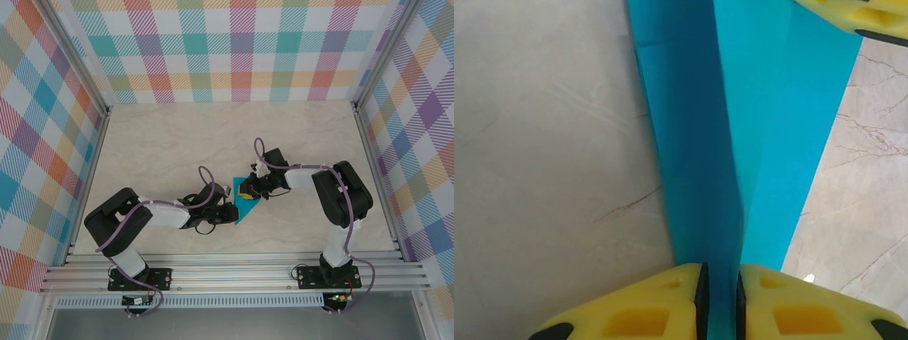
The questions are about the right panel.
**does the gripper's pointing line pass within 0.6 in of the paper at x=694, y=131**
Nope

